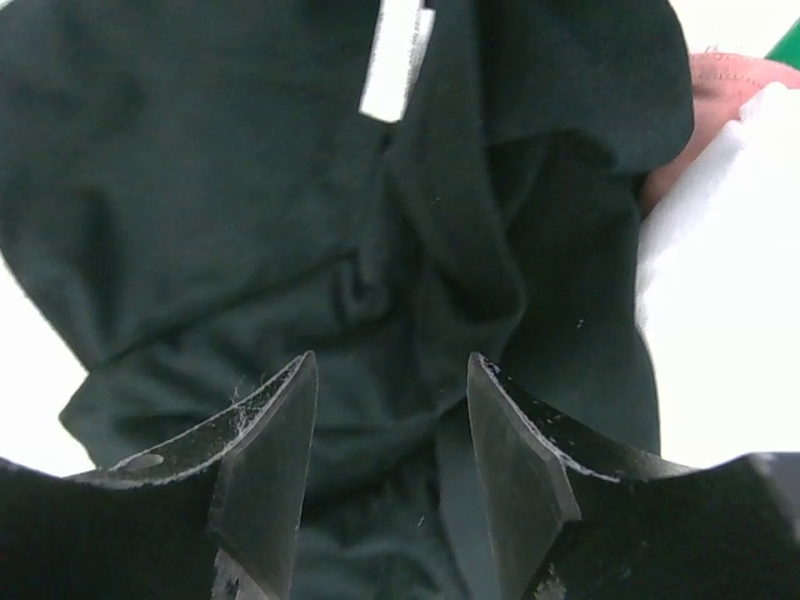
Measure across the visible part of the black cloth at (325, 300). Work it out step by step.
Real size ≈ 21.8 cm
Edges: (33, 300), (633, 300)
Size in the image = 633 − 33 = 600 px
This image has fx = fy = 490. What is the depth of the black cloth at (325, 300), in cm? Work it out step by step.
Distance from the camera = focal length × real size / size in the image = 490 × 21.8 / 600 = 17.8 cm
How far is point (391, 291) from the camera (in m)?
0.200
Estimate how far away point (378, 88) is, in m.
0.141
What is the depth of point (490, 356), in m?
0.166
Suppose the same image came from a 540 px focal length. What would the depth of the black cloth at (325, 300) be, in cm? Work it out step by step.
Distance from the camera = focal length × real size / size in the image = 540 × 21.8 / 600 = 19.6 cm
